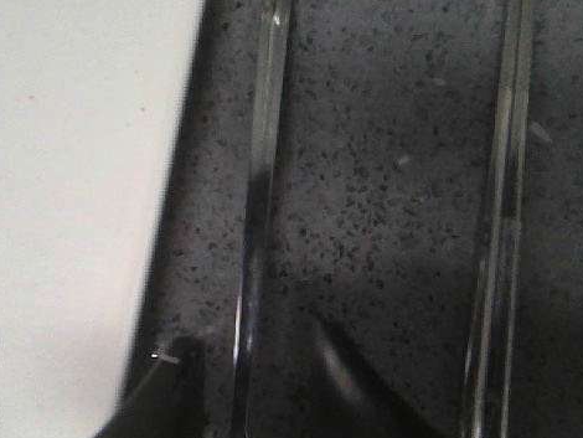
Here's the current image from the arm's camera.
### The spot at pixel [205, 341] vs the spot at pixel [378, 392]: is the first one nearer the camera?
no

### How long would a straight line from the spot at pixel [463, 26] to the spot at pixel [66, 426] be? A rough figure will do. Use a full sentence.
The spot at pixel [66, 426] lies at a distance from the spot at pixel [463, 26] of about 158 millimetres.

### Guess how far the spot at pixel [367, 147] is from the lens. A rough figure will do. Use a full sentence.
The z-distance from the camera to the spot at pixel [367, 147] is 175 millimetres.

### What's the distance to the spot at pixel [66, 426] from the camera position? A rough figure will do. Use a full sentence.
The camera sees the spot at pixel [66, 426] at a depth of 167 millimetres.

